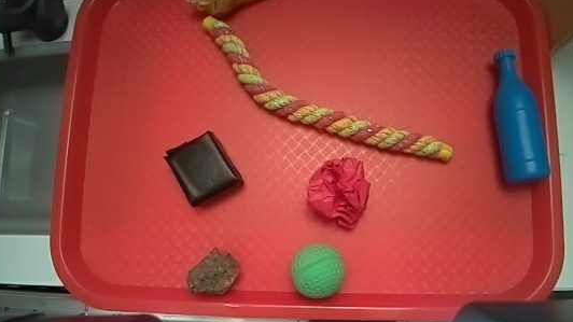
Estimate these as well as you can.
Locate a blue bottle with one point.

(517, 116)

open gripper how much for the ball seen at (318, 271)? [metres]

0.041 meters

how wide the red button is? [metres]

no red button visible

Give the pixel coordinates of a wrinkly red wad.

(340, 192)

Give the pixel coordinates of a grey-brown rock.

(212, 271)

